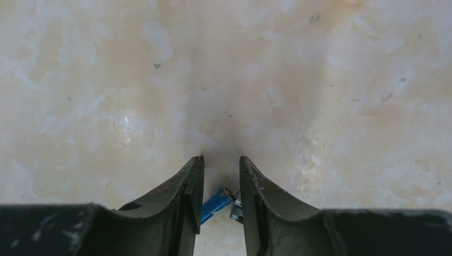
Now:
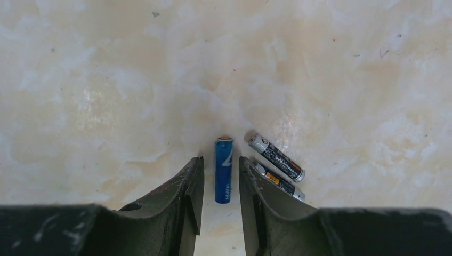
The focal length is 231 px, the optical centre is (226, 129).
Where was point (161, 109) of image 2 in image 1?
[161, 151]
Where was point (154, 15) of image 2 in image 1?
[156, 66]
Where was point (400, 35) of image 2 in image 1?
[403, 79]
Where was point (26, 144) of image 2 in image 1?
[45, 180]
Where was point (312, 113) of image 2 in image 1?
[310, 158]
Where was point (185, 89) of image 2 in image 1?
[183, 134]
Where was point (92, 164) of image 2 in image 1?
[99, 199]
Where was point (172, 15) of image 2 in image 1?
[172, 66]
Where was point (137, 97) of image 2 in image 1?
[140, 140]
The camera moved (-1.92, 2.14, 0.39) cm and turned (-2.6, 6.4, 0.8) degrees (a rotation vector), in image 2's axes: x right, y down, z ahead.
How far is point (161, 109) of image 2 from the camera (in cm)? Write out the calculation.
Match in image 1: (161, 151)
Lens distortion: small
Corrected for the turn = (161, 151) rotated by (2.6, -6.4, -0.8) degrees = (133, 142)
Shift in y = 142 − 109 = 33 px
Pixels from centre = 142 − 129 = 13 px
Depth = (focal length × move down − pixels from centre × move ahead) / shift = (231 × 2.14 − 13 × 0.39) / 33 = (494.34 − 5.07) / 33 = 489.27 / 33 = 14.8 cm
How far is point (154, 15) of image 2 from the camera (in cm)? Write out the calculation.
Match in image 1: (156, 66)
Lens distortion: small
Corrected for the turn = (156, 66) rotated by (2.6, -6.4, -0.8) degrees = (124, 53)
Shift in y = 53 − 15 = 38 px
Pixels from centre = 53 − 129 = -76 px
Depth = (focal length × move down − pixels from centre × move ahead) / shift = (231 × 2.14 − (-76) × 0.39) / 38 = (494.34 − (-29.64)) / 38 = 523.98 / 38 = 13.8 cm
